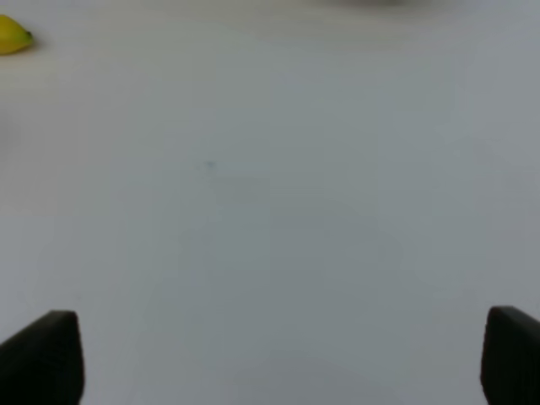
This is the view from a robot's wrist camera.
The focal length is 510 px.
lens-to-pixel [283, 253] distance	36cm
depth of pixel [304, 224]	37cm
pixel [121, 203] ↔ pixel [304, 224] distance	14cm
